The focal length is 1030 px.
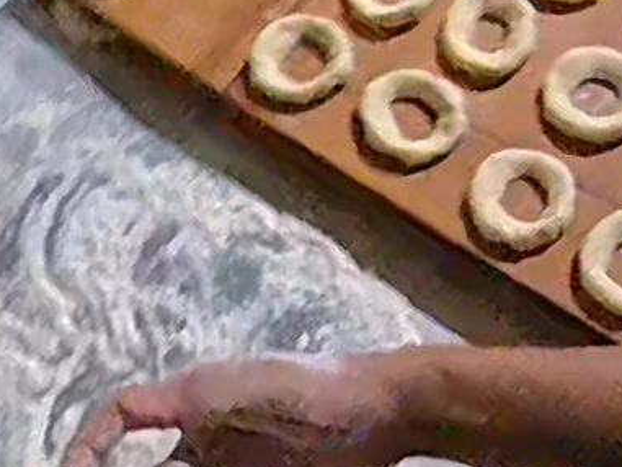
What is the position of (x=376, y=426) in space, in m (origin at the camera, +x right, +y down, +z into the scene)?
(0.028, 0.082, 0.438)

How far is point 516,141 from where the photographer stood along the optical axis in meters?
0.631

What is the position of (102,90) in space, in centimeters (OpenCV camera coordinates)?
(-14.5, -9.9, 71.7)

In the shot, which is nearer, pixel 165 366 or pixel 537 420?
pixel 537 420

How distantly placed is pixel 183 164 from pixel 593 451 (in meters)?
0.347

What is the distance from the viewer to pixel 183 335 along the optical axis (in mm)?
630

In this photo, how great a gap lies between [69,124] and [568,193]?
341 millimetres

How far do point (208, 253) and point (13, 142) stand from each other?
16.2cm

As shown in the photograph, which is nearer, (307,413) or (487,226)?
(307,413)

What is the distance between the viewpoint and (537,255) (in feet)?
1.940

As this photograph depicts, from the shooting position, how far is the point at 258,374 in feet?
1.380

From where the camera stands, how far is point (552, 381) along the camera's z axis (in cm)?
45.1

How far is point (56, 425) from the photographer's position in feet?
2.004

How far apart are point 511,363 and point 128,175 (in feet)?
1.092

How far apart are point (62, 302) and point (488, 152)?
281 mm

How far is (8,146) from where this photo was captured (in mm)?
704

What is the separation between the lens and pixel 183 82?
2.245ft

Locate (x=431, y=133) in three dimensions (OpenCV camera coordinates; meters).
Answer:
(0.075, -0.062, 0.634)

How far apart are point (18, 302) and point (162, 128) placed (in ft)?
0.485

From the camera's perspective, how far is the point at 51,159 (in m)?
0.698

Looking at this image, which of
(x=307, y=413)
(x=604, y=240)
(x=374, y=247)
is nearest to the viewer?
(x=307, y=413)

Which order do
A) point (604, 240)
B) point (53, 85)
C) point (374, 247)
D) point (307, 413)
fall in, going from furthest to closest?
point (53, 85) > point (374, 247) > point (604, 240) > point (307, 413)
